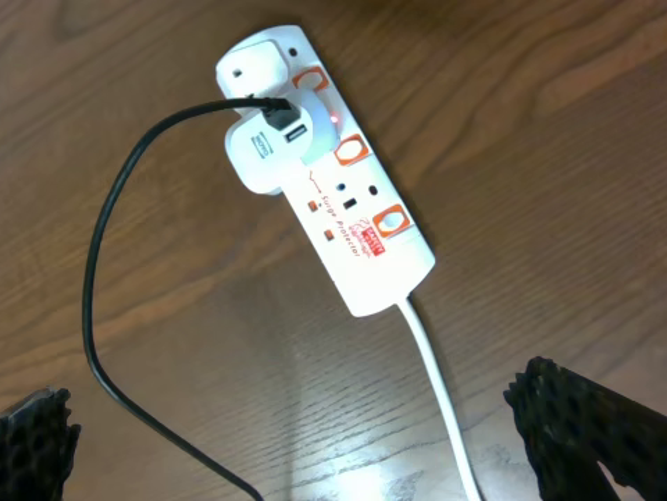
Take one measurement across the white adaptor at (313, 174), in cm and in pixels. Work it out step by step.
Physical span ~ 20.3 cm
Endpoints: (237, 45), (390, 305)
Span in pixels = sqrt((390 - 237)**2 + (305 - 45)**2) = 302 px
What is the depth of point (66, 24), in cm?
37.4
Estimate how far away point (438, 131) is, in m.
0.306
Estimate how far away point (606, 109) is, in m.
0.281
